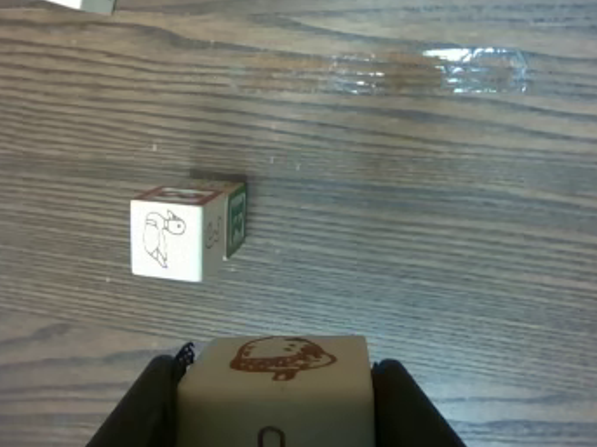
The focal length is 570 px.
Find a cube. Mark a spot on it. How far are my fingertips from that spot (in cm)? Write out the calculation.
Where the fingertips would meet: pixel (294, 391), depth ≈ 9.5 cm
Cube: pixel (275, 395), depth ≈ 7.8 cm
Ahead = object depth − fingertip depth = 7.8 − 9.5 = -1.7 cm
Right of the fingertips ≈ -0.3 cm
Down from the fingertips ≈ -0.6 cm
Total distance = √(ahead² + right² + down²) = √((-1.7)² + (-0.3)² + (-0.6)²) = 1.8 cm
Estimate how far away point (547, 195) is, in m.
0.24
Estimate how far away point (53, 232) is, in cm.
29.8
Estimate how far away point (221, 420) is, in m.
0.08
